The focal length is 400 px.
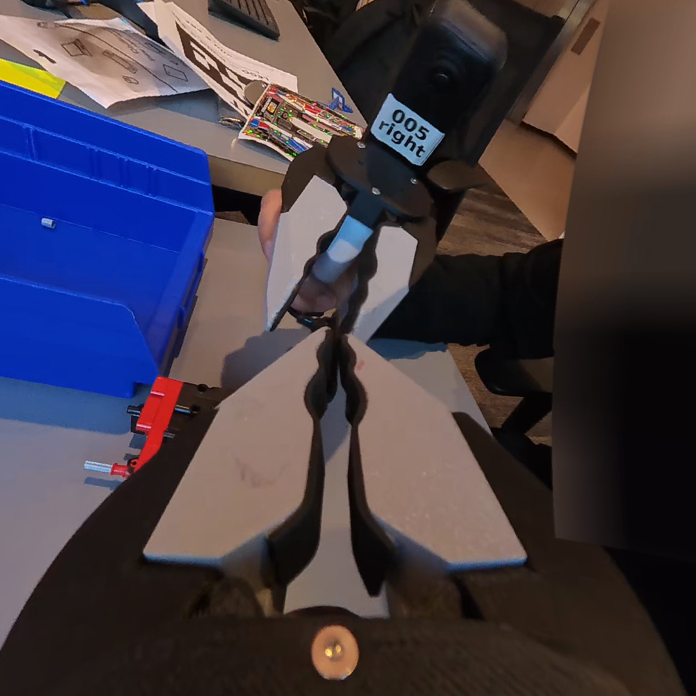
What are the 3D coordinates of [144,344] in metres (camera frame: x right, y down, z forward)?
(-0.118, -0.001, 0.228)

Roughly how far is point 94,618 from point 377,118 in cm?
26.9

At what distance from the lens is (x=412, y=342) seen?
0.450 m

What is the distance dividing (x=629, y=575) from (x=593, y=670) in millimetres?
363

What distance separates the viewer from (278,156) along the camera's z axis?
487 millimetres

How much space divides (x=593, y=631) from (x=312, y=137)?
0.584 m

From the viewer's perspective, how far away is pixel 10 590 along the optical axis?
185 mm

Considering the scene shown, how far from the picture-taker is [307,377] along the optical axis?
10.6cm

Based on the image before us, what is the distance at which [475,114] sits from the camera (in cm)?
109.0

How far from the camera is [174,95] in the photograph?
0.495 metres

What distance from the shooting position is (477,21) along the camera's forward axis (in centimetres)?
19.9

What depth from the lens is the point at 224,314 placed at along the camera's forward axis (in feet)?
1.219

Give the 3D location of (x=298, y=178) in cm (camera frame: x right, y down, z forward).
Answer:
(-2.6, -8.8, 21.7)

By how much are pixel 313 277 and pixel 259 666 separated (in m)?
0.241

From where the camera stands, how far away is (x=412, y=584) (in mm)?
66

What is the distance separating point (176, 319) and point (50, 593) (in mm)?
249

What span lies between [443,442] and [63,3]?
2.492 feet

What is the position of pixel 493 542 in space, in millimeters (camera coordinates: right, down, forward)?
(24, 33, 65)
